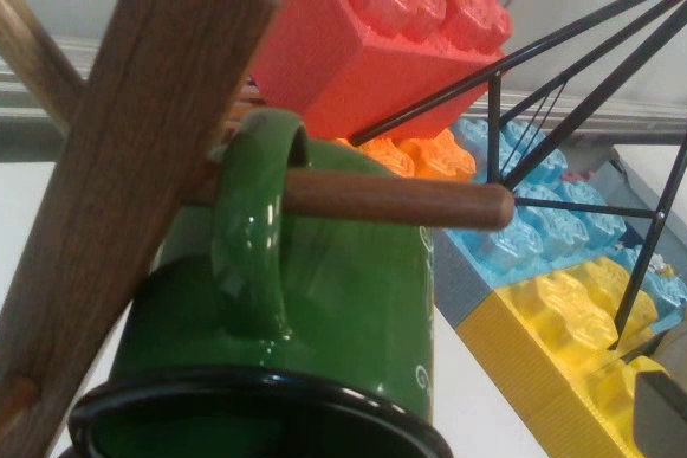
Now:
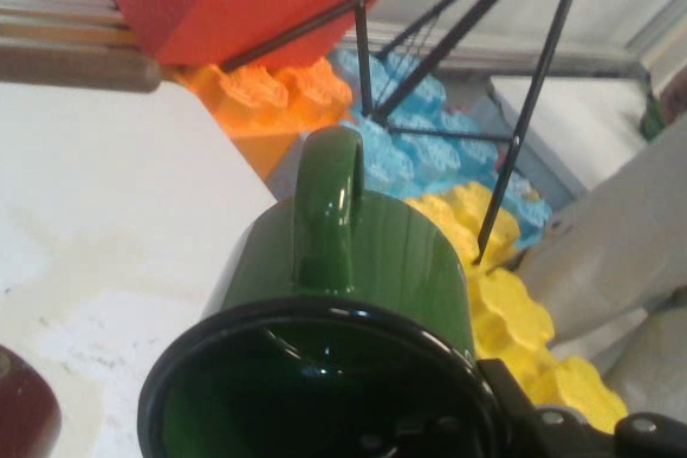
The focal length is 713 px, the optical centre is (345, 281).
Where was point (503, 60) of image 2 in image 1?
[621, 125]
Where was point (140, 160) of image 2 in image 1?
hidden
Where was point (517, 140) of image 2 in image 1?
[661, 214]
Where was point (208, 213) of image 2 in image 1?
hidden
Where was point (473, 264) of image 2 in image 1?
[609, 349]
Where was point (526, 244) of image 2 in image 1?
[664, 326]
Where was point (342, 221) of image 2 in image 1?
moved
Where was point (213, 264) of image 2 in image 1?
hidden
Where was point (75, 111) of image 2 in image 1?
hidden
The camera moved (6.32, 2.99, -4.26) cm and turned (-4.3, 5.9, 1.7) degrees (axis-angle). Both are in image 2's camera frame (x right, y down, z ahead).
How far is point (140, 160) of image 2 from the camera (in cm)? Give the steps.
Match in image 1: hidden, so can't triangulate
Depth ≈ 61.7 cm
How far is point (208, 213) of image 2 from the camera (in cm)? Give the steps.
Match in image 1: hidden, so can't triangulate
Depth ≈ 62.3 cm
